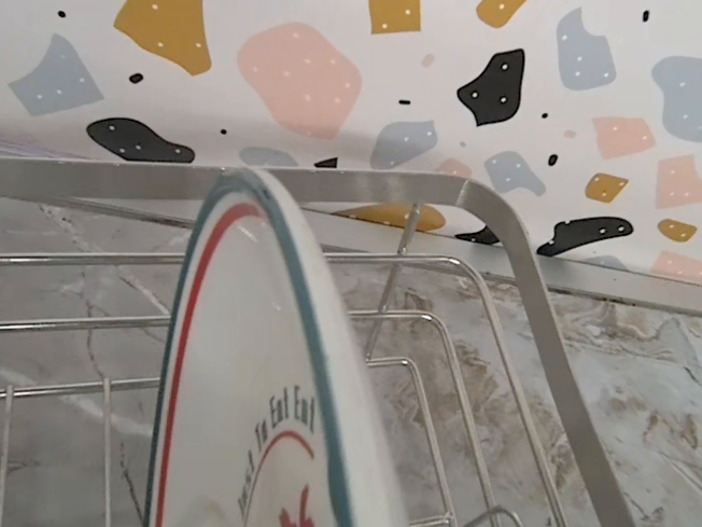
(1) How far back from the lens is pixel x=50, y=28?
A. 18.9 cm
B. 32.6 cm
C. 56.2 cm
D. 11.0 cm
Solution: B. 32.6 cm
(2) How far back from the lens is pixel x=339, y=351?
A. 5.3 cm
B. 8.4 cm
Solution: B. 8.4 cm
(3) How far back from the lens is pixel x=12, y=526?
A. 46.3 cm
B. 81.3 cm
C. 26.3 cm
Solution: C. 26.3 cm
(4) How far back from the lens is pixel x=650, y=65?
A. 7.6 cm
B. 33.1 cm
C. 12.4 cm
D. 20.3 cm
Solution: B. 33.1 cm
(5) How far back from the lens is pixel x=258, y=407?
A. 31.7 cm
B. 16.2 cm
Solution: B. 16.2 cm
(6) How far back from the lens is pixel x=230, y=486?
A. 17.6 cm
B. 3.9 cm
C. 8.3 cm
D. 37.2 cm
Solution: A. 17.6 cm
